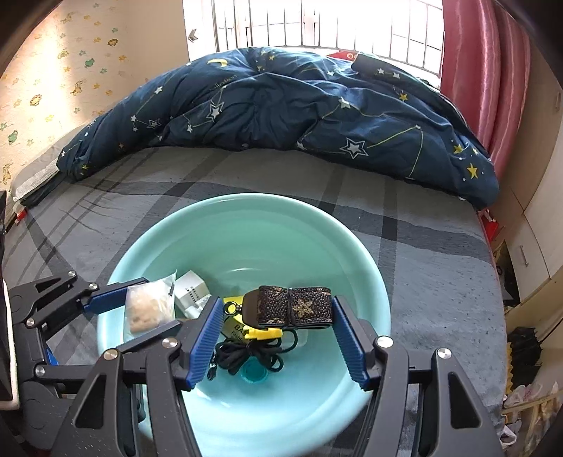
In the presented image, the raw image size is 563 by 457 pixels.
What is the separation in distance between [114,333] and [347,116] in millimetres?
511

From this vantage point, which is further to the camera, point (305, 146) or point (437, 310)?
point (305, 146)

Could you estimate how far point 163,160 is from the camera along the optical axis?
1.915ft

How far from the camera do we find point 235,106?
16.16 inches

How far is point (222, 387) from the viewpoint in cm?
19.8

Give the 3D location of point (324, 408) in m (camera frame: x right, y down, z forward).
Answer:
(0.033, 0.118, 0.118)

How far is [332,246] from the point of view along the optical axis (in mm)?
213

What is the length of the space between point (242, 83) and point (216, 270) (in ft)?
1.448

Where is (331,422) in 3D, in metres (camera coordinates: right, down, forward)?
(0.034, 0.114, 0.100)

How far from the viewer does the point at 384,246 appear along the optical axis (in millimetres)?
304

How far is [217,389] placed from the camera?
0.196 meters

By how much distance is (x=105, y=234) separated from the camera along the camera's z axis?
422 mm

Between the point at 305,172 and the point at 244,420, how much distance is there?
46.4 centimetres

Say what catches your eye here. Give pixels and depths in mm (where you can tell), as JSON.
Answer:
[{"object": "white box", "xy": [190, 289], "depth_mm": 233}, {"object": "grey plaid bedsheet", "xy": [422, 246], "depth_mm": 291}, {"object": "teal basin", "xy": [246, 229], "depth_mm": 240}, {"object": "black cord", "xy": [246, 355]}, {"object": "yellow case", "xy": [260, 332]}, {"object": "rolled brown patterned strap", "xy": [293, 308], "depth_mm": 118}]

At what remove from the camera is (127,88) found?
0.920 meters

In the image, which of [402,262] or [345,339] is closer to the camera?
[345,339]

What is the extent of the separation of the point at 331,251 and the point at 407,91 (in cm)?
48.5

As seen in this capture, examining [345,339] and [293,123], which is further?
[293,123]
